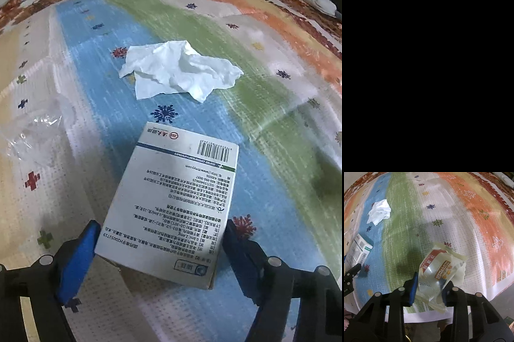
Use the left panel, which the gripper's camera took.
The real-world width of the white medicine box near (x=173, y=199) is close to 69 mm.
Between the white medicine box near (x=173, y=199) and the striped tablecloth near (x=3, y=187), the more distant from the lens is the striped tablecloth.
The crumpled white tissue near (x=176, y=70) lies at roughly 174 mm from the camera.
